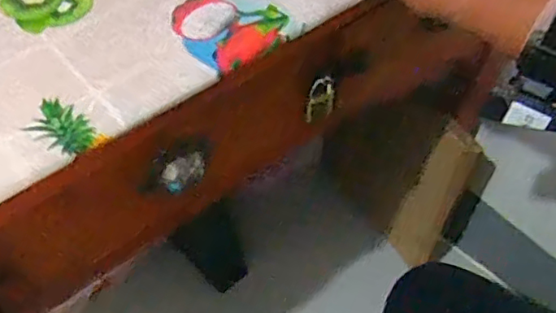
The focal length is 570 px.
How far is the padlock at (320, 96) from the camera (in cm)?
57.3
